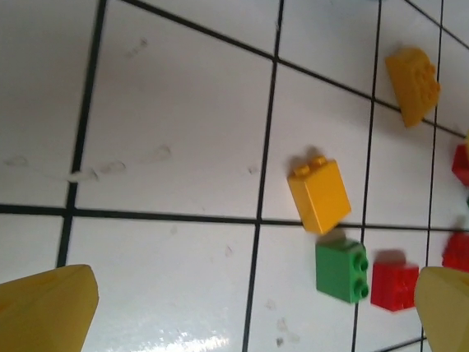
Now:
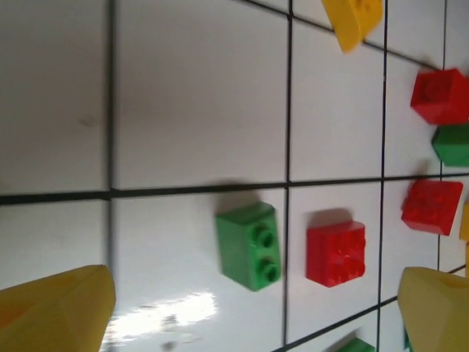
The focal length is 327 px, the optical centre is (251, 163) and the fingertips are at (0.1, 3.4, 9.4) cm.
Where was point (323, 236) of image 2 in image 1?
[389, 270]
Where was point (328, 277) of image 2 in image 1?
[392, 303]
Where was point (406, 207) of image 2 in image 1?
[446, 255]
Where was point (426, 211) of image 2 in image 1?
[465, 260]
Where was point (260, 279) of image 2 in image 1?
[356, 294]
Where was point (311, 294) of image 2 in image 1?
[375, 318]
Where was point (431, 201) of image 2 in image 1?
out of view
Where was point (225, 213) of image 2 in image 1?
[324, 242]
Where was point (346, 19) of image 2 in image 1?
[412, 103]
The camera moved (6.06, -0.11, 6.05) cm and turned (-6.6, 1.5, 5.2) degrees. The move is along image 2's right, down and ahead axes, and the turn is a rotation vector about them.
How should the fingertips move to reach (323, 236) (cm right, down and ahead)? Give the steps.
Same point in image 1: (389, 270)
Lens distortion: small
Without the rotation = (389, 270) rotated by (6.6, -1.5, -5.2) degrees = (382, 217)
Parallax in x = 382 - 323 = 59 px
Pixels from centre = 382 - 251 = 131 px
Depth = (focal length × move right - pixels from centre × move ahead) / parallax = (327 × 6.06 - 131 × 6.05) / 59 = (1981.62 - 792.55) / 59 = 1189.07 / 59 = 20.2 cm
Right of the camera = (x - centre x) × depth / focal length = (323 - 251) × 20.2 / 327 = 4.4 cm
Down from the camera = (y - centre y) × depth / focal length = (236 - 163) × 20.2 / 327 = 4.5 cm
From the fingertips = (right, down, depth) - fingertips = (4.4, 4.5, 20.2) - (0.1, 3.4, 9.4) = (4.3, 1.1, 10.8) cm
Would closing now pinch that exact spot? no
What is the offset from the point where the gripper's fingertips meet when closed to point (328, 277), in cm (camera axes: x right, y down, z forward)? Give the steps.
Same point in image 1: (392, 303)
Lens distortion: small
Without the rotation = (392, 303) rotated by (6.6, -1.5, -5.2) degrees = (387, 247)
Parallax in x = 387 - 328 = 59 px
Pixels from centre = 387 - 251 = 136 px
Depth = (focal length × move right - pixels from centre × move ahead) / parallax = (327 × 6.06 - 136 × 6.05) / 59 = (1981.62 - 822.8) / 59 = 1158.82 / 59 = 19.6 cm
Right of the camera = (x - centre x) × depth / focal length = (328 - 251) × 19.6 / 327 = 4.6 cm
Down from the camera = (y - centre y) × depth / focal length = (277 - 163) × 19.6 / 327 = 6.8 cm
From the fingertips = (right, down, depth) - fingertips = (4.6, 6.8, 19.6) - (0.1, 3.4, 9.4) = (4.5, 3.4, 10.2) cm
Would closing now pinch that exact spot? no
